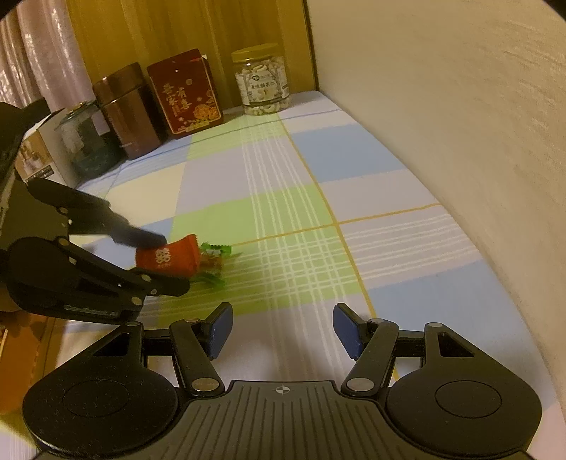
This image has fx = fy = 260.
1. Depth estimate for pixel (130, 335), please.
~0.075 meters
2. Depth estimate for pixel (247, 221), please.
~0.271 meters
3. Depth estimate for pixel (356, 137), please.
~0.355 meters
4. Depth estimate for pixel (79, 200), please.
~0.172 meters
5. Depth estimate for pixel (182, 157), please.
~0.414 meters
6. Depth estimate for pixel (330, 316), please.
~0.186 meters
